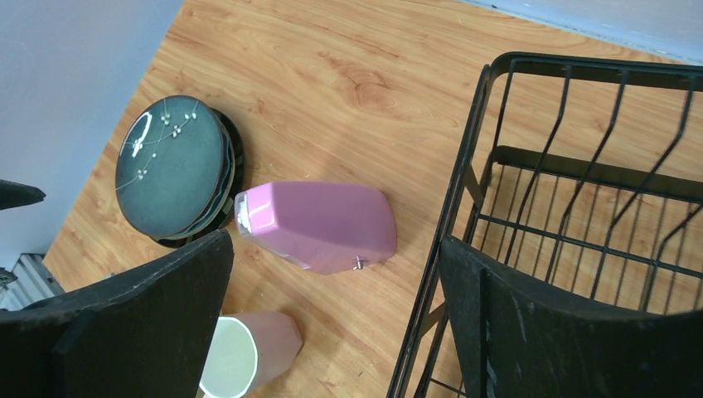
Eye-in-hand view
Project the fingertip-to-pink mug located at (257, 342) vector onto the approach axis: how long is it?
Options: 2.9 in | 0.3 in | 0.6 in | 1.3 in
-> 1.3 in
How far should the hand move laterally to line up with the pink mug located at (257, 342)?
Options: left 3.3 in | right 3.3 in
-> left 3.3 in
